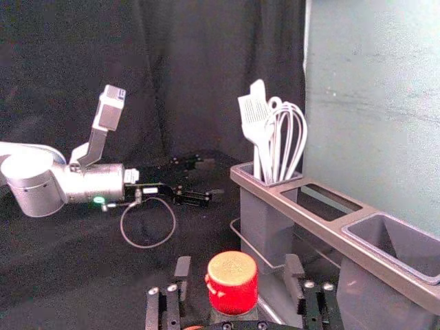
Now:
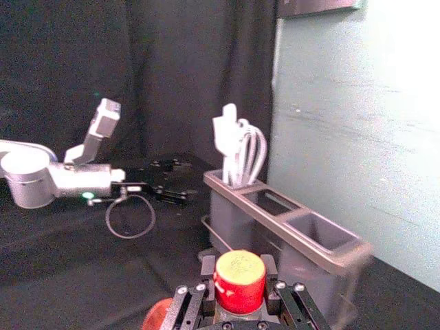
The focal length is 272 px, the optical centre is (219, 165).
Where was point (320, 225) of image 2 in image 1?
[396, 232]
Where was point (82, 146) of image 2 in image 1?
[87, 144]
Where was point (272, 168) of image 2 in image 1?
[307, 162]
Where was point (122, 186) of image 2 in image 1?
[137, 188]
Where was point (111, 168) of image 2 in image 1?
[123, 169]
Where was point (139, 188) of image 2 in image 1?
[156, 190]
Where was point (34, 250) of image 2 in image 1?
[45, 264]
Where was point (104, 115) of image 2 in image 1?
[106, 104]
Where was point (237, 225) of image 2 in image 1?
[274, 231]
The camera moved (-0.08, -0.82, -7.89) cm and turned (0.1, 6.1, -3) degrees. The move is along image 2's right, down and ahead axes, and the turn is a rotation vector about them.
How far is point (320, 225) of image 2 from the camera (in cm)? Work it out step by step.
In image 1: (396, 232)
Lens distortion: small
Without the rotation = (396, 232) rotated by (-0.1, -6.1, 3) degrees = (354, 236)
Shift in x = 354 - 320 = 34 px
Pixels from centre = 354 - 219 = 135 px
Depth = (focal length · move right - pixels from centre · move ahead) / shift = (272 · (-0.08) - 135 · (-7.89)) / 34 = (-21.76 - (-1065.15)) / 34 = 1043.39 / 34 = 30.7 cm
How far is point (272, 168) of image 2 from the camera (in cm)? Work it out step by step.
In image 1: (307, 162)
Lens distortion: small
Without the rotation = (307, 162) rotated by (-0.1, -6.1, 3) degrees = (276, 166)
Shift in x = 276 - 272 = 4 px, too small to triangulate
Depth ≈ 109.5 cm
